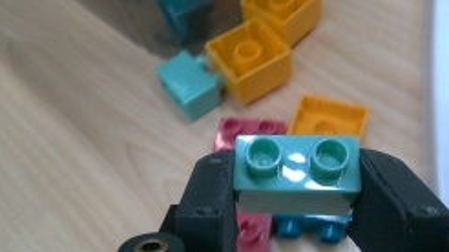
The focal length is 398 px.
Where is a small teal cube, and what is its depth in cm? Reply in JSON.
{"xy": [190, 84], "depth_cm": 19.5}
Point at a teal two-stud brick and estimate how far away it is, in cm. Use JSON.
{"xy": [294, 163], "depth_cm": 9.7}
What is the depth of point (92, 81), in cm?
22.5
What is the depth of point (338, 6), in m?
0.234
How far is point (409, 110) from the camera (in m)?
0.192
